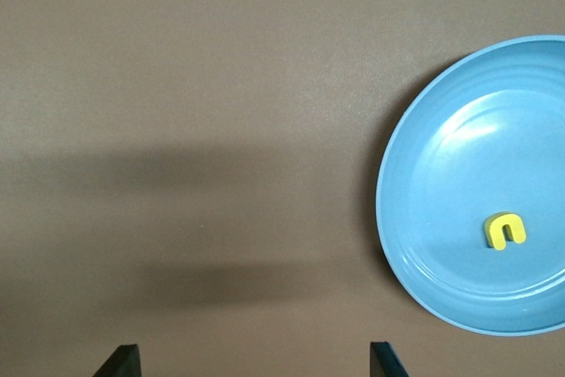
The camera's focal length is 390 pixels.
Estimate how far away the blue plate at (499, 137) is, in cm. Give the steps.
Physical size ≈ 19.0 cm
Edges: (488, 47), (488, 333)
Apparent size = 333 - 47 = 286 px
Distance = focal length × physical size / apparent size = 390 × 19.0 / 286 = 25.9 cm
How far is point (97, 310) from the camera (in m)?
0.29
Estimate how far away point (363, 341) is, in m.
0.30
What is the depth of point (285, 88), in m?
0.26
